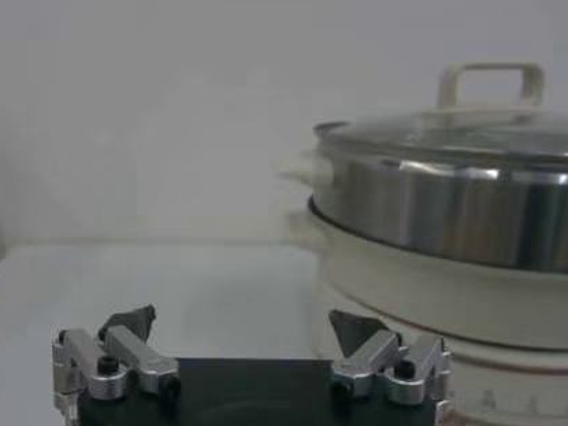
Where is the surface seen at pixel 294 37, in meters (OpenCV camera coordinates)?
(0.015, -0.262, 0.676)

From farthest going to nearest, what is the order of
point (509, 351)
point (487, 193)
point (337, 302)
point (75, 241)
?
1. point (75, 241)
2. point (337, 302)
3. point (509, 351)
4. point (487, 193)

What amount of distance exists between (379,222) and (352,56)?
0.439m

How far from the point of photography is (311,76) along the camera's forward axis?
693 mm

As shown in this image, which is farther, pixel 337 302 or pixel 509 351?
pixel 337 302

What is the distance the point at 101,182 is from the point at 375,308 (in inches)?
20.07

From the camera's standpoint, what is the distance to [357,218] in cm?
34.6

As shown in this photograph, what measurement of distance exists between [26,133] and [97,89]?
134 millimetres

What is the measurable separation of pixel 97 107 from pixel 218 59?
0.199 meters

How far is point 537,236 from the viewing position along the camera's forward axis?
288mm

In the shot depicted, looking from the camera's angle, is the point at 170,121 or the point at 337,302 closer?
the point at 337,302

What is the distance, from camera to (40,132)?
659 millimetres

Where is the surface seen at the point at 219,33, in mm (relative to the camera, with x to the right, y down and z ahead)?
(-97, -267, 660)

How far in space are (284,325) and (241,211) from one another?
0.264 m

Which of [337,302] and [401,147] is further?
[337,302]

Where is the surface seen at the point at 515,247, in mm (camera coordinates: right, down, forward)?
(139, 21, 292)

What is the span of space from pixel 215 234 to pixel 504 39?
531 millimetres

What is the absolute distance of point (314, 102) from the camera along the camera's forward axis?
2.311ft

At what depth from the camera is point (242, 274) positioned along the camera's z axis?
24.76 inches

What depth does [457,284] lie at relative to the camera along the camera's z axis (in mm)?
311

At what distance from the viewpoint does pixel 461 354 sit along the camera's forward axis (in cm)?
32.5

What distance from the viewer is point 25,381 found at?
392 mm

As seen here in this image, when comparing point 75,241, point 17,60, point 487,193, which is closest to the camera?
point 487,193
